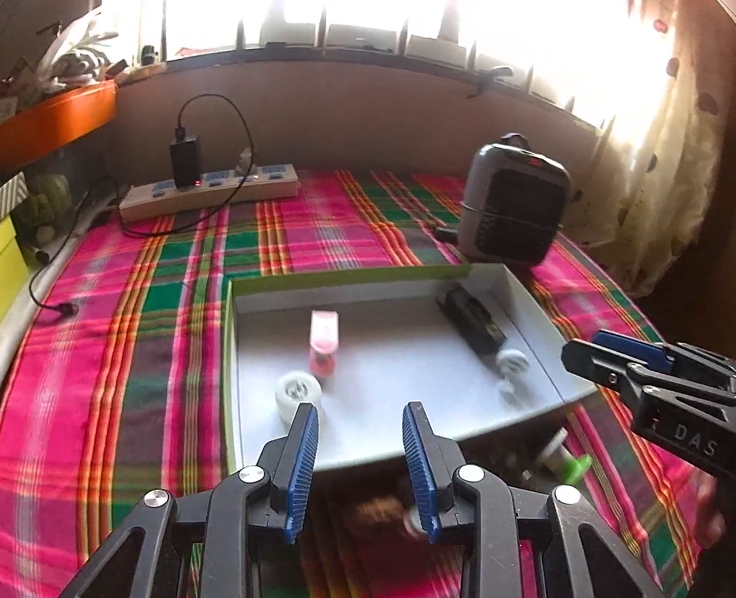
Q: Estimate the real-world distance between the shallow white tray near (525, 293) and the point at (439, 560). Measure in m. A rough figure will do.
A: About 0.22 m.
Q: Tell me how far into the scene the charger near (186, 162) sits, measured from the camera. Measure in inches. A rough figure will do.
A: About 14 in.
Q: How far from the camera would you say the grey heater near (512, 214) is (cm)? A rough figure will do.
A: About 31 cm.
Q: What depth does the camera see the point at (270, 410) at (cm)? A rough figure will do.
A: About 18 cm.
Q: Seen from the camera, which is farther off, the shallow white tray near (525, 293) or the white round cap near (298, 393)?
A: The shallow white tray.
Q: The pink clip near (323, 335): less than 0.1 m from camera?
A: No.
